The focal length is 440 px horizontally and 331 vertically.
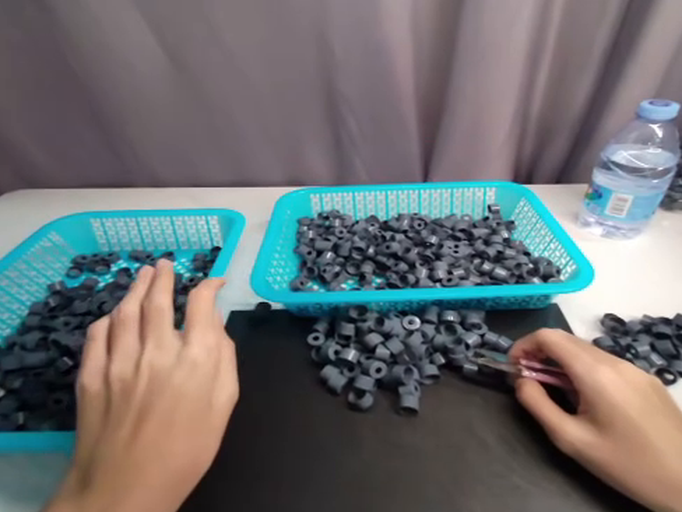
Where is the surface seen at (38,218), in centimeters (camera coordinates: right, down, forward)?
(-41.2, -7.2, 63.5)

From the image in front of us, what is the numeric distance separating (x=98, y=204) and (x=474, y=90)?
0.553 metres

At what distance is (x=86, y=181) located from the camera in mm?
645

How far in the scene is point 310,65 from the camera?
1.492 feet

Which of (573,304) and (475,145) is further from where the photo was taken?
(475,145)

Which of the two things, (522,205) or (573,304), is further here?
(522,205)

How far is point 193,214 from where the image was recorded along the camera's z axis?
1.594ft

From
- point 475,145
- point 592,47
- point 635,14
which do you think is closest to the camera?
point 635,14

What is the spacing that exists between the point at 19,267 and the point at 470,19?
52.6cm

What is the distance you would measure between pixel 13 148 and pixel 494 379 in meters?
0.677

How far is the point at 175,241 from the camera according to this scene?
19.80 inches

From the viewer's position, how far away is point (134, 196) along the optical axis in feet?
2.124

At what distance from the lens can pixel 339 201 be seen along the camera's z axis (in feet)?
1.659

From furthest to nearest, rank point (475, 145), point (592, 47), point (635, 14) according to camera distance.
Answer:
1. point (475, 145)
2. point (592, 47)
3. point (635, 14)

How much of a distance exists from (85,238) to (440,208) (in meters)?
0.394

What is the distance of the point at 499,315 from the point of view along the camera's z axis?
41.4 centimetres

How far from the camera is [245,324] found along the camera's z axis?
436 mm

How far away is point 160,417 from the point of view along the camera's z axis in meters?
0.260

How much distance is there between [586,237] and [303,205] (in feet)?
1.045

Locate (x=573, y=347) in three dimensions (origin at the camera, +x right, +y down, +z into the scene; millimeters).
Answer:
(152, 76, 304)

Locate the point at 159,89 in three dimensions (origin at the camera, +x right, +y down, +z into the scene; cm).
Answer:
(-22.1, -26.4, 50.8)

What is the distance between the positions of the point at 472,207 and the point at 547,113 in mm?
186

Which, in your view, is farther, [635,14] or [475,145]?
[475,145]
